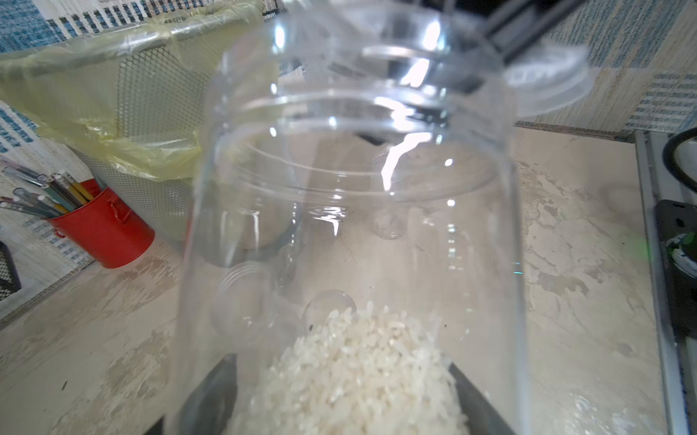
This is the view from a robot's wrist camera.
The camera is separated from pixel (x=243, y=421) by 72 mm.
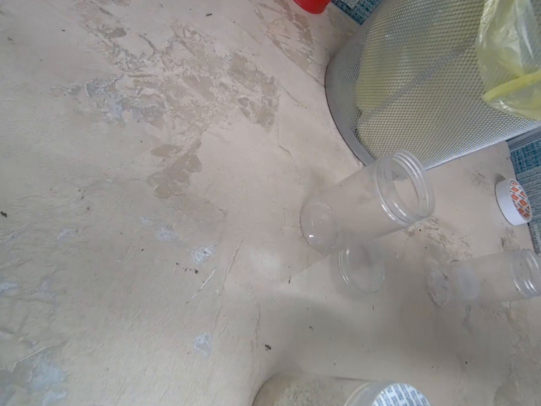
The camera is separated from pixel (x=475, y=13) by 306 mm.
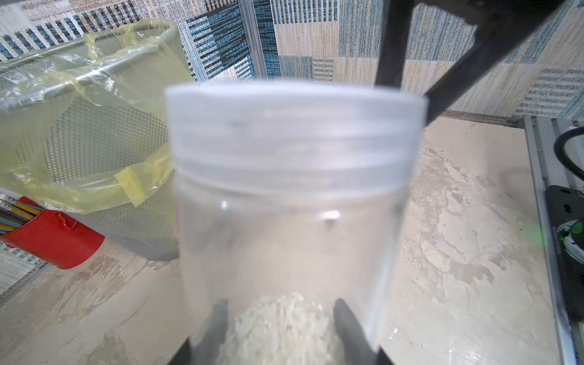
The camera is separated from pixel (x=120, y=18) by 422 mm.
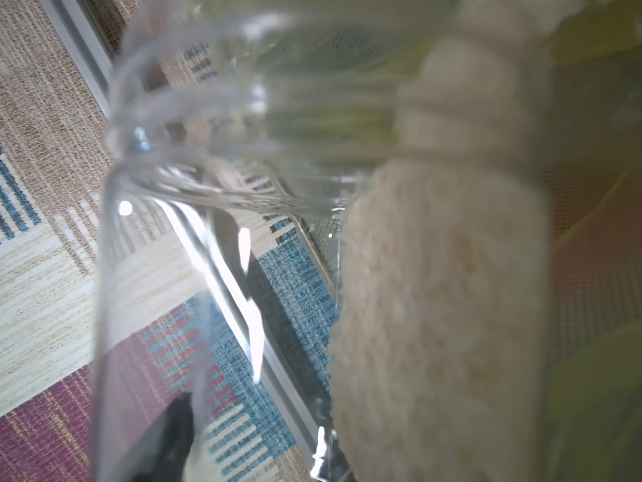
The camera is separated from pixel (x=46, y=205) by 278 mm.
